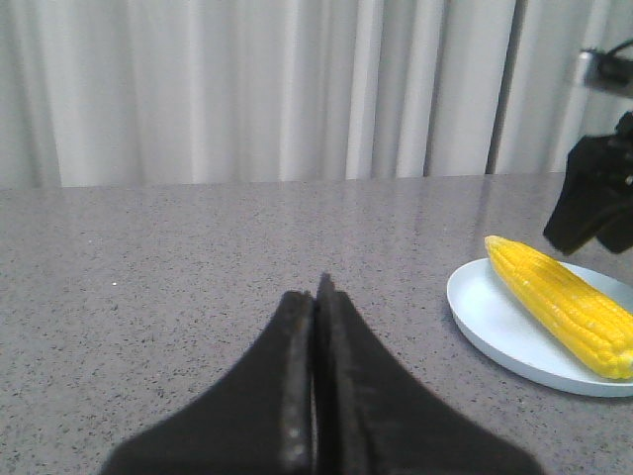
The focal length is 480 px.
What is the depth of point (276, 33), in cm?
67.9
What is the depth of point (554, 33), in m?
0.752
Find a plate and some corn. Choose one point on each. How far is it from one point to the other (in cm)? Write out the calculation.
Plate: at (489, 314), depth ≈ 43.0 cm
Corn: at (587, 322), depth ≈ 36.1 cm
Difference across the image ≈ 4.9 cm
Depth difference = 43.0 − 36.1 = 6.9 cm
Total distance = √(difference across the image² + depth difference²) = √(4.9² + 6.9²) = 8.5 cm
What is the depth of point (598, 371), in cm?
34.8
